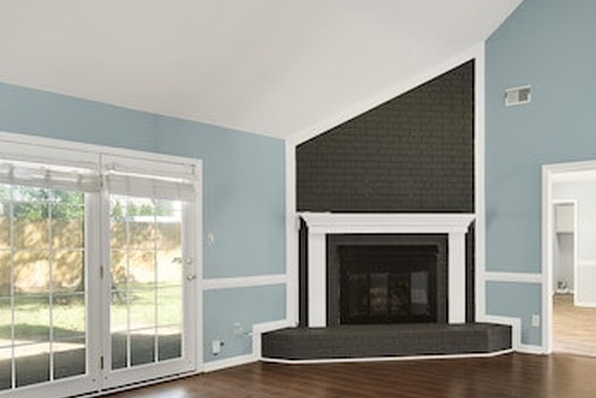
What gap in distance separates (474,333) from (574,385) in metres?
1.36

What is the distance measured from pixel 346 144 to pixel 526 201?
6.89 ft

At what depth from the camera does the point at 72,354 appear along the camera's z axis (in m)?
4.58

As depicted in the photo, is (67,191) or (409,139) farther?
(409,139)

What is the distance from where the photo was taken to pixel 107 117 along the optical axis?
15.9 feet

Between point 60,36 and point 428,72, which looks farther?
point 428,72

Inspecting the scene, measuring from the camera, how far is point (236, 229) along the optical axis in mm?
5647

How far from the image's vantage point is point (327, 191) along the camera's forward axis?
19.9 ft

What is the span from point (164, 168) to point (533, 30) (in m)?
4.08

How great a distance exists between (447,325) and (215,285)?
2.51m

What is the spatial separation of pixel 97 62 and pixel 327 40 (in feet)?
6.26

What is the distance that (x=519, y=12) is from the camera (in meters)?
5.73

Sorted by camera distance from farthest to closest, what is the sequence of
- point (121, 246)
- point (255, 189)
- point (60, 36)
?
point (255, 189)
point (121, 246)
point (60, 36)

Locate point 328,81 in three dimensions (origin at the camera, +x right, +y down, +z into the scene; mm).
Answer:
(345, -1184, 5546)

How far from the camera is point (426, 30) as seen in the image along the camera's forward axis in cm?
544

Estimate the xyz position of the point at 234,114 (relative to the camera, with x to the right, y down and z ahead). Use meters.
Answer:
(-0.57, -0.81, 5.46)

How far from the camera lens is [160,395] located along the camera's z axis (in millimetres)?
4549

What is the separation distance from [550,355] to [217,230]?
368 cm

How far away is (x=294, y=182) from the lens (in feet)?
20.1

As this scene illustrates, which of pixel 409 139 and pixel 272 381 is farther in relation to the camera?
pixel 409 139

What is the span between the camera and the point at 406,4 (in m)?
4.99

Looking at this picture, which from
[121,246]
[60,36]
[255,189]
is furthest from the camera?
[255,189]

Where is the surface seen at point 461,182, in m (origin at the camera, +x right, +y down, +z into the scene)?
(1.90, -0.19, 6.00)
